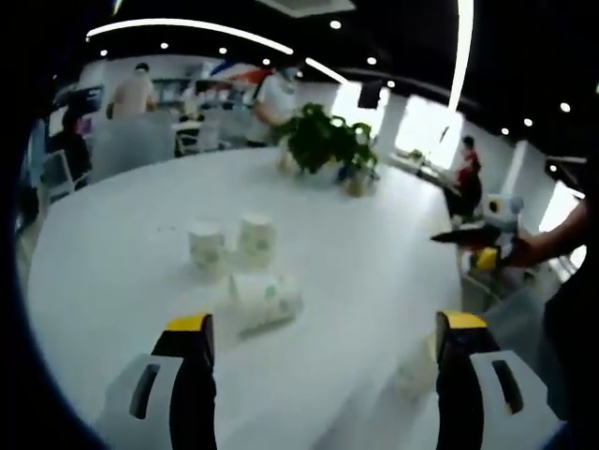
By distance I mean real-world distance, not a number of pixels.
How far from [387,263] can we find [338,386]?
28.6 cm

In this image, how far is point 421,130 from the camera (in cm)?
414.1

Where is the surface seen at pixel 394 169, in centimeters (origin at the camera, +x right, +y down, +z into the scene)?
(68.6, -57.0, 171.4)

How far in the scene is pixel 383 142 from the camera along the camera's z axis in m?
4.69

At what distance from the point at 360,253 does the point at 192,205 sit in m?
0.43

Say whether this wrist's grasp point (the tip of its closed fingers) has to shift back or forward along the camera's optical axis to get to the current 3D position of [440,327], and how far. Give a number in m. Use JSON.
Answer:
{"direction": "back", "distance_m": 0.040}

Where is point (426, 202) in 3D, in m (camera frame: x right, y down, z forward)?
(0.582, -0.157, 0.988)

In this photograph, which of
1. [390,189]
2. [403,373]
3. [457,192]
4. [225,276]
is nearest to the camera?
[403,373]

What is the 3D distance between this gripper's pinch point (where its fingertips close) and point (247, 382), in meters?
0.14

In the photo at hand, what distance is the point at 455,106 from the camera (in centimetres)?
330.8

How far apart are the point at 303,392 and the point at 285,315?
0.325 feet

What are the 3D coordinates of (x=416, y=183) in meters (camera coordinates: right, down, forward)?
(0.742, -0.368, 1.406)

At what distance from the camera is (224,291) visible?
26.0 cm

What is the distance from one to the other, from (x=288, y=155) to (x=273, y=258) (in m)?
0.55

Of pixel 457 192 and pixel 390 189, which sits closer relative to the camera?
pixel 390 189

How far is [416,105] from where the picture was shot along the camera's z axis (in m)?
3.98

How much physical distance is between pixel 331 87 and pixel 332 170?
5356mm

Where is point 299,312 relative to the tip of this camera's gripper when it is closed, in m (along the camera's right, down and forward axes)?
(-0.028, 0.066, 0.141)

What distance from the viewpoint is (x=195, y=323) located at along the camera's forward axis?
0.08 meters

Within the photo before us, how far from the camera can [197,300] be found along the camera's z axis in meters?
0.23

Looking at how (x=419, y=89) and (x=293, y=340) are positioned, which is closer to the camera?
(x=293, y=340)

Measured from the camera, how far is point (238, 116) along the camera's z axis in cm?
211.4

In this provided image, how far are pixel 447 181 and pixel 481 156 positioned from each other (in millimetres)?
2500

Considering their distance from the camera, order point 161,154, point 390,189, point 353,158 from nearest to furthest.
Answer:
point 353,158
point 390,189
point 161,154

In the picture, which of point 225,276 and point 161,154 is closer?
point 225,276

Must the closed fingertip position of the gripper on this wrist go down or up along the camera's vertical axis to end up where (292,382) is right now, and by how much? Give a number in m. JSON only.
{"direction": "down", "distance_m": 0.120}

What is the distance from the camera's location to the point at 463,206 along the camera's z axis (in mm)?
2311
